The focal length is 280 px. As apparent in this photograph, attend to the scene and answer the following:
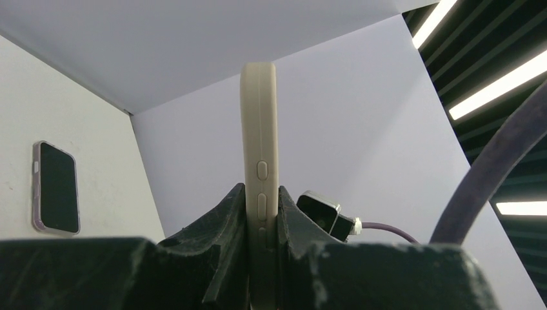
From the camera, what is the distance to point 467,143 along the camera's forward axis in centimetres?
231.0

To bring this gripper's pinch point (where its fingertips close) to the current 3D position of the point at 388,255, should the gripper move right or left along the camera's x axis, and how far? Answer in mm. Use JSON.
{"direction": "right", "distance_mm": 19}

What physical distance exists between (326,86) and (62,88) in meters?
0.684

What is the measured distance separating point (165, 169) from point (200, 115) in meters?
0.197

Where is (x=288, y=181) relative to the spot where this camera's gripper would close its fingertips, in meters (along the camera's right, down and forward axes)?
(0.052, 0.051, 0.670)

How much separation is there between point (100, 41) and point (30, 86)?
0.575 ft

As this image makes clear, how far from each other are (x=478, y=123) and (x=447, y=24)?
777 mm

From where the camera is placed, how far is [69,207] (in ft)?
1.446

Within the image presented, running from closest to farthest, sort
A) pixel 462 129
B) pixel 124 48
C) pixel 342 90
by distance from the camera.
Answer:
pixel 124 48 < pixel 342 90 < pixel 462 129

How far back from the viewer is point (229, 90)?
2.923 ft

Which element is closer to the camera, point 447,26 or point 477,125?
point 447,26

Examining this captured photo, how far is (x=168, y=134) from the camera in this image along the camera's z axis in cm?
86.7

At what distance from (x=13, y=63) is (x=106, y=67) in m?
0.211

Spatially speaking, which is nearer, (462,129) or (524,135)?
(524,135)

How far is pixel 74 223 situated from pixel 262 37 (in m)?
0.617

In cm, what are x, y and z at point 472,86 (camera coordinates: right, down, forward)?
(141.5, -50.9, 194.8)

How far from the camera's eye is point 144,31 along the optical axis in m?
0.605

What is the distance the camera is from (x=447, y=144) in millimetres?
836

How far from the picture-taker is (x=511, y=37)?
155.0cm

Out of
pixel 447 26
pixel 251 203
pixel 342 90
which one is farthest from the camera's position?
pixel 447 26

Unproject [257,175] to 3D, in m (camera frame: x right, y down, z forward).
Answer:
(-0.005, 0.006, 0.094)

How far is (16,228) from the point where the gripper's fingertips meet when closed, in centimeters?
38.7

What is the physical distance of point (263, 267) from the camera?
100mm

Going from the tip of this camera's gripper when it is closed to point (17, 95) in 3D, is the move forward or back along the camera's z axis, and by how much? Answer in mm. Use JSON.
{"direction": "forward", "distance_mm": 291}

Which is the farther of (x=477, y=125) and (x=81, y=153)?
(x=477, y=125)

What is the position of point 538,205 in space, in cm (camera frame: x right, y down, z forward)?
(197.6, 35.0, 204.8)

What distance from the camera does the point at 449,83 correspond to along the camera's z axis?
6.965 ft
